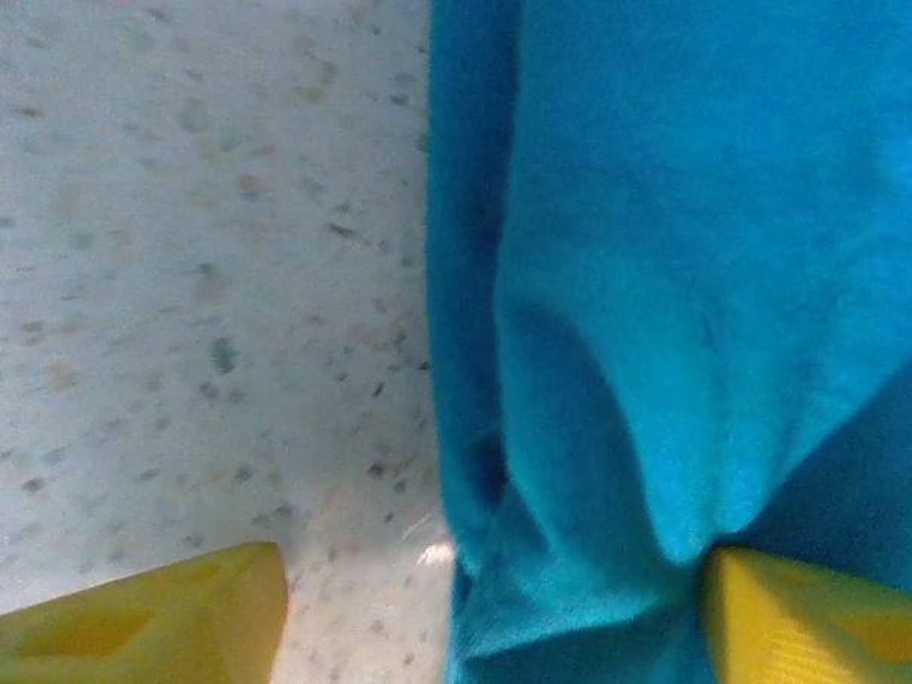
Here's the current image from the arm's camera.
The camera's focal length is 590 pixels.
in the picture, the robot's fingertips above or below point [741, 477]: below
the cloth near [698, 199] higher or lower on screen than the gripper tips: higher
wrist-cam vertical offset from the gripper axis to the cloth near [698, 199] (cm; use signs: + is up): 6
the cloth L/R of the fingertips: right
